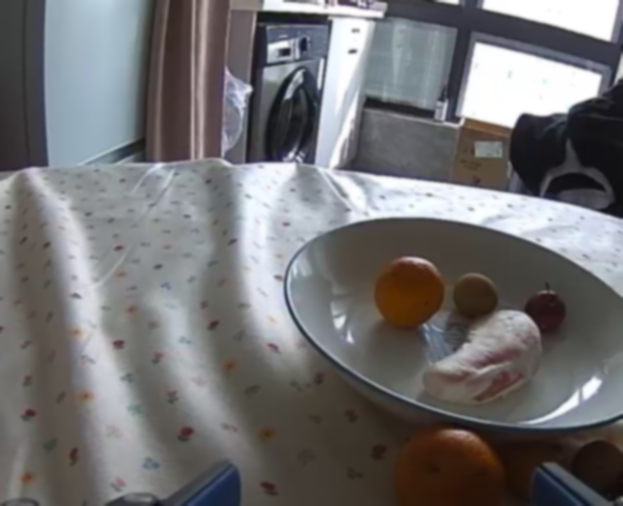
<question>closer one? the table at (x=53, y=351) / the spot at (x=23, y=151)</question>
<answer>the table at (x=53, y=351)</answer>
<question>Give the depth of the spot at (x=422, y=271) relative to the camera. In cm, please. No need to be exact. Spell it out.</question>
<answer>twenty-nine centimetres</answer>
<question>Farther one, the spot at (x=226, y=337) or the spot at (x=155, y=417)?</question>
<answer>the spot at (x=226, y=337)</answer>
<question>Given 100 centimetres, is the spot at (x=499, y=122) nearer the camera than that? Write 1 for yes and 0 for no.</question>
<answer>0</answer>
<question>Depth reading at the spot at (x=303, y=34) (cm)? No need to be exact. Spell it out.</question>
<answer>one hundred eighty-four centimetres</answer>
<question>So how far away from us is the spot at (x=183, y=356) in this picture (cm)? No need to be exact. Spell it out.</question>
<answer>twenty-seven centimetres</answer>
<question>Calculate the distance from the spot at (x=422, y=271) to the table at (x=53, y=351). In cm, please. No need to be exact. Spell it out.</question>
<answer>twenty centimetres</answer>
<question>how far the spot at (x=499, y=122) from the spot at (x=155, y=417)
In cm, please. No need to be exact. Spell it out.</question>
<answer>two hundred eighty centimetres</answer>
